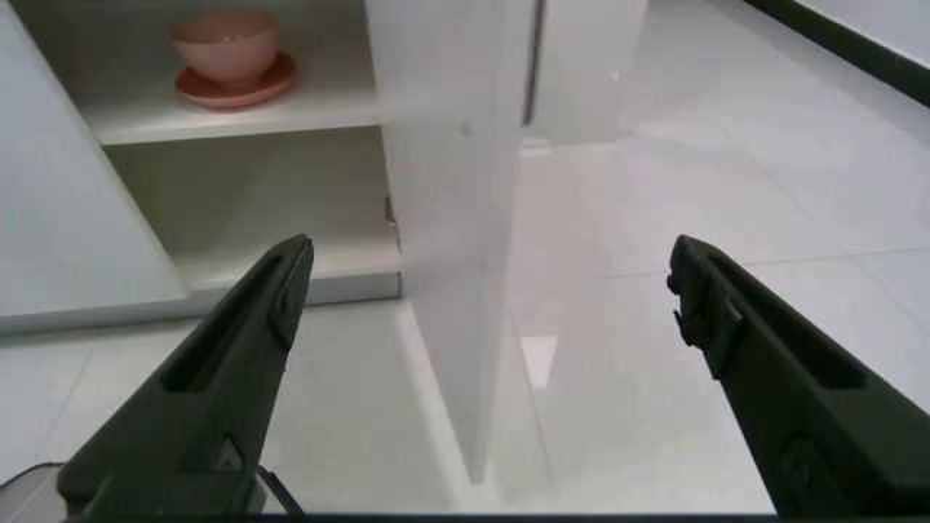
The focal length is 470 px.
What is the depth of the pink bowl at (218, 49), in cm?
59.5
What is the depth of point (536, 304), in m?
0.90
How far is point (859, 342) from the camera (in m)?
0.86
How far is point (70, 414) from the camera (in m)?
0.75
